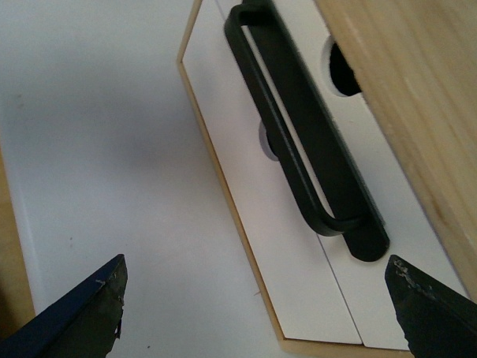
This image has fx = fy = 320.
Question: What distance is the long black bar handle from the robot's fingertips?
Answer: around 18.7 centimeters

